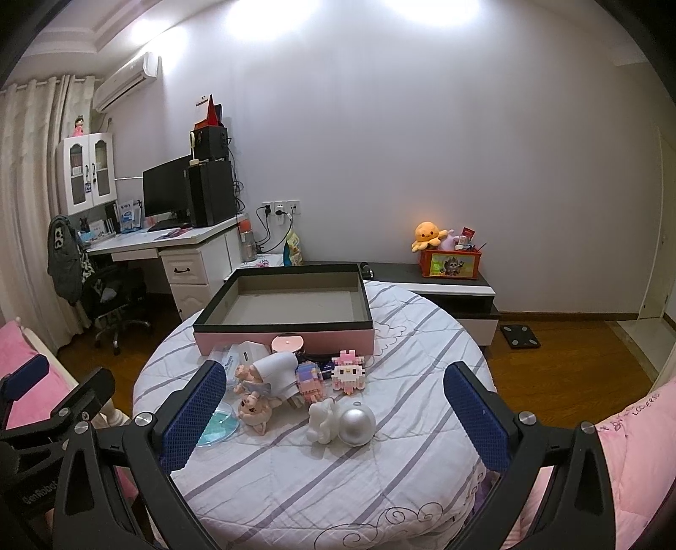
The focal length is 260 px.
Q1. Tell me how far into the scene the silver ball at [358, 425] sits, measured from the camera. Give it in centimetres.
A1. 23.6 centimetres

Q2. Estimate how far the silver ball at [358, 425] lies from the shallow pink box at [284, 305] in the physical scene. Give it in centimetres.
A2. 33.3 centimetres

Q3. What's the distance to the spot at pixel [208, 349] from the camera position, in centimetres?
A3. 38.5 centimetres

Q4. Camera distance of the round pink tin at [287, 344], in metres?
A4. 0.343 metres

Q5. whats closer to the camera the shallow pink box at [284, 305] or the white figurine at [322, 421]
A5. The white figurine

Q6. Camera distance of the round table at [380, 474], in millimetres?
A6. 208 millimetres

